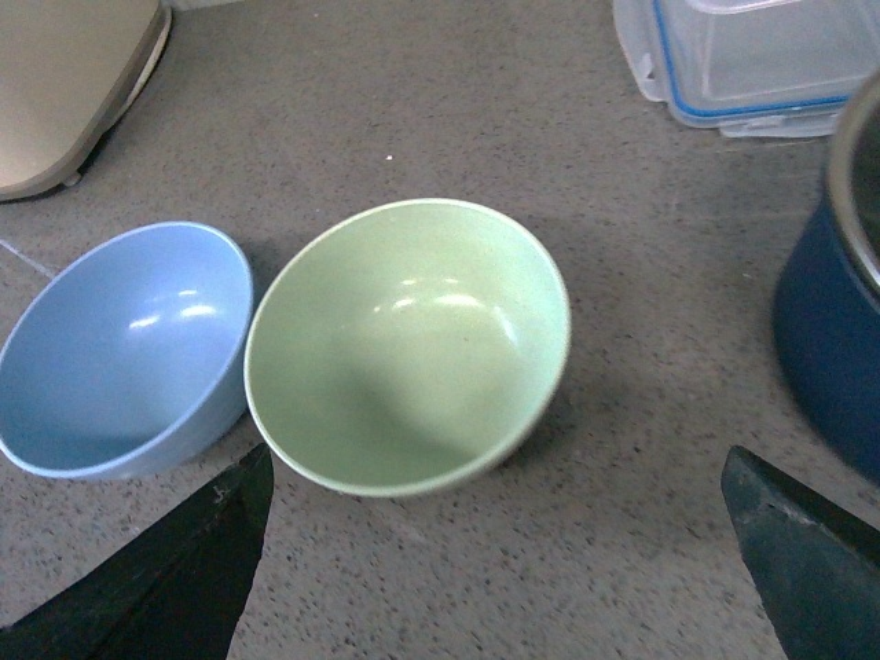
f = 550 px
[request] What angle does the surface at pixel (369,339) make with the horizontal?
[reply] 45°
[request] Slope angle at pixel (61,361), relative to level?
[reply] 61°
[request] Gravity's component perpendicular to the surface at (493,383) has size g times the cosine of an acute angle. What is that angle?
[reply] 3°
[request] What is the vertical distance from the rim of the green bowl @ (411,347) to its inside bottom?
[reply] 2.2 inches
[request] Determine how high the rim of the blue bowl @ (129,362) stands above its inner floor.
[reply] 2.1 inches
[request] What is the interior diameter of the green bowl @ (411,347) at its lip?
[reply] 5.0 inches
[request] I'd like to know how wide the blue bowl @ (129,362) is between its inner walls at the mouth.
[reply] 5.2 inches
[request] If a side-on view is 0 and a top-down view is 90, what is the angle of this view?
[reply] 57°
